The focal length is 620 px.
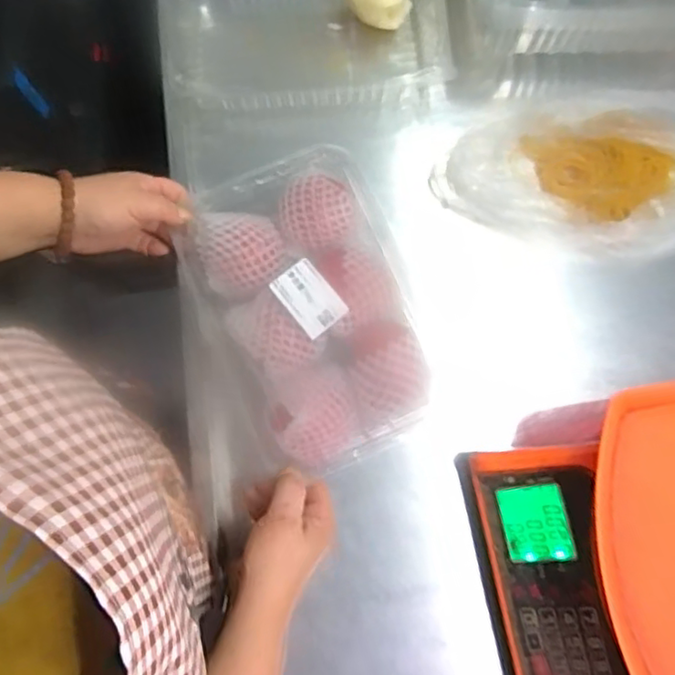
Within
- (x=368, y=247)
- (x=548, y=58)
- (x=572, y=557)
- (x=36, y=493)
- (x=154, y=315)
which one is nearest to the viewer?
(x=36, y=493)

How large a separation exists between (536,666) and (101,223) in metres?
0.49

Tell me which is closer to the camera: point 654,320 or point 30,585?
point 30,585

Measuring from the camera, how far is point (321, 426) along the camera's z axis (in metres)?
0.51

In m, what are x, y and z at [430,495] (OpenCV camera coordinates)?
(0.086, 0.143, 0.580)

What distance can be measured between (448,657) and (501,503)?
14.5 cm

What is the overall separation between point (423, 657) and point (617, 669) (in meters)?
0.16

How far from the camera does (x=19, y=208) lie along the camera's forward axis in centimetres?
45.6

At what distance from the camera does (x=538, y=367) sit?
0.61 metres

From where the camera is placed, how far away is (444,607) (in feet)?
1.84

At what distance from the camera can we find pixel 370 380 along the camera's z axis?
50.5cm

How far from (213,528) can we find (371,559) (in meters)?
0.14

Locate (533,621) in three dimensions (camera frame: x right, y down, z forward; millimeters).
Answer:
(156, 225, 511)

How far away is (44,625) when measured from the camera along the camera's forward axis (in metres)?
0.23

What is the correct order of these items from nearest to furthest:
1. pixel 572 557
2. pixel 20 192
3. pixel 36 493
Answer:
1. pixel 36 493
2. pixel 20 192
3. pixel 572 557

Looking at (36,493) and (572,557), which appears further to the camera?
(572,557)

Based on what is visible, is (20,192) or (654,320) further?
(654,320)

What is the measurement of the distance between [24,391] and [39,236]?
272 millimetres

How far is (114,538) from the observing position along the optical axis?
0.761ft

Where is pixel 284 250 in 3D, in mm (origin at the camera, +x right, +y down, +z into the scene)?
(-49, -81, 561)

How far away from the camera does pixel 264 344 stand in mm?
511

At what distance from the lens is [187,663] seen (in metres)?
0.26

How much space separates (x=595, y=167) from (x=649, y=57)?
0.424 feet
